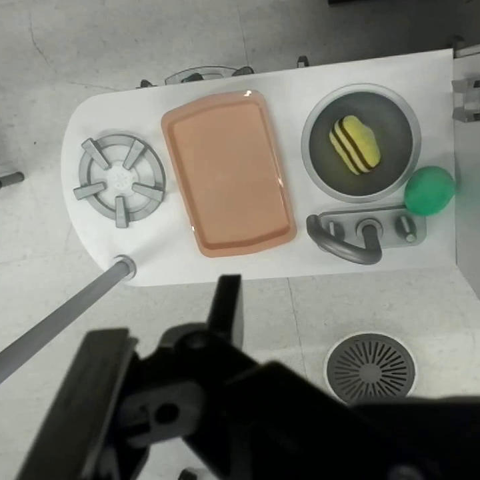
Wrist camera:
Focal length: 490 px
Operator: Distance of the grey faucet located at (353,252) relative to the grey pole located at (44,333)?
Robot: 14.6in
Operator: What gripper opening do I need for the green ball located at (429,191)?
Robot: 2.4in
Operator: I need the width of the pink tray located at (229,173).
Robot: 6.0in
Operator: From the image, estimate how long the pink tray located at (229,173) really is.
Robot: 9.1in
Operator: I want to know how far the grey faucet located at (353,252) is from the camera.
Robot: 22.4in
